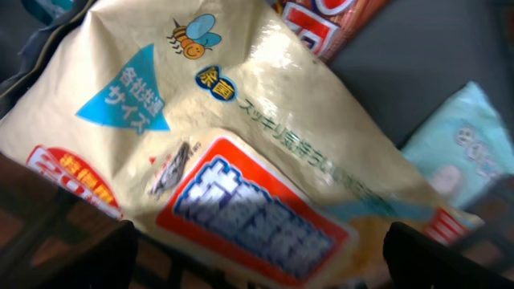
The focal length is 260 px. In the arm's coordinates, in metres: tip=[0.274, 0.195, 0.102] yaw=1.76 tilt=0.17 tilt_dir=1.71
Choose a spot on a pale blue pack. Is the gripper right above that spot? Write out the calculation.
Pale blue pack: at (461, 152)
Spot straight below the gripper: (250, 206)
Offset right in the image ≈ 0.159 m
Offset up in the image ≈ -0.014 m (measured in the arm's xy plane; from this camera angle, the point appears above the landing spot)
Image right, in the arm's axes = (cos(yaw), sin(yaw)) = (cos(1.76), sin(1.76)) = (-0.188, 0.982)
Image up, in the arm's axes = (-sin(yaw), cos(yaw)) = (-0.982, -0.188)
Move = offset right × image right + offset up × image up = 0.159 × (-0.188, 0.982) + (-0.014) × (-0.982, -0.188) = (-0.016, 0.159) m
New position = tip + move = (0.274, 0.195) + (-0.016, 0.159) = (0.258, 0.354) m
Length of the move = √((-0.016)² + 0.159²) = 0.160 m
Lined up (within 0.02 m)? 0.160 ≥ 0.02, so no
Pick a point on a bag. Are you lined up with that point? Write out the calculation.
Bag: at (240, 144)
Spot straight below the gripper: (250, 206)
Offset right in the image ≈ -0.002 m
Offset up in the image ≈ 0.026 m
Image right, in the arm's axes = (cos(yaw), sin(yaw)) = (cos(1.76), sin(1.76)) = (-0.188, 0.982)
Image up, in the arm's axes = (-sin(yaw), cos(yaw)) = (-0.982, -0.188)
Move = offset right × image right + offset up × image up = -0.002 × (-0.188, 0.982) + 0.026 × (-0.982, -0.188) = (-0.025, -0.007) m
New position = tip + move = (0.274, 0.195) + (-0.025, -0.007) = (0.249, 0.188) m
Length of the move = √((-0.025)² + (-0.007)²) = 0.026 m
Lined up (within 0.02 m)? 0.026 ≥ 0.02, so no
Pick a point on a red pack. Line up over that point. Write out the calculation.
Red pack: at (322, 16)
Spot straight below the gripper: (250, 206)
Offset right in the image ≈ 0.045 m
Offset up in the image ≈ 0.072 m
Image right, in the arm's axes = (cos(yaw), sin(yaw)) = (cos(1.76), sin(1.76)) = (-0.188, 0.982)
Image up, in the arm's axes = (-sin(yaw), cos(yaw)) = (-0.982, -0.188)
Move = offset right × image right + offset up × image up = 0.045 × (-0.188, 0.982) + 0.072 × (-0.982, -0.188) = (-0.079, 0.031) m
New position = tip + move = (0.274, 0.195) + (-0.079, 0.031) = (0.195, 0.226) m
Length of the move = √((-0.079)² + 0.031²) = 0.085 m
Lined up already (within 0.02 m)? 0.085 ≥ 0.02, so no
